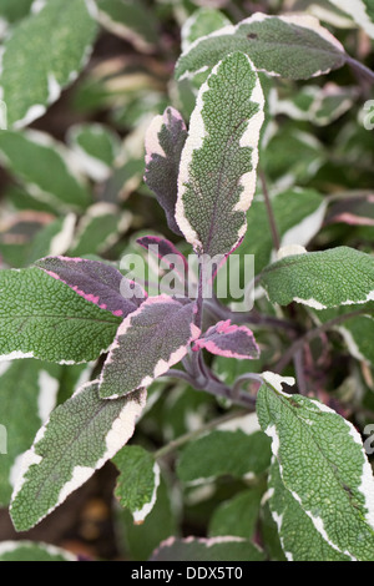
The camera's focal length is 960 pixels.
Operator: Give me the depth of the purple sage leaf at x=96, y=283. Report lengths in centimeters.
Robot: approximately 25.5 cm
Operator: Point x=277, y=413 is how far from the camera, in centimeters?
Robot: approximately 25.0 cm
Operator: Can you measure the purple sage leaf at x=96, y=283 to point x=277, y=413, in centimeters?
Robot: approximately 5.8 cm
Operator: How far is point x=67, y=418 located from point x=124, y=471, in centimeters?
Robot: approximately 4.1 cm
Operator: What distance separates point x=124, y=471 from the camera, in centimeters?
Robot: approximately 28.9 cm
Operator: Where along the depth axis is point x=67, y=418, counting from the camera, in centimeters?
Robot: approximately 25.6 cm
Operator: How far away from the viewer does point x=152, y=146 sit, in centimeters?
Robot: approximately 26.4 cm
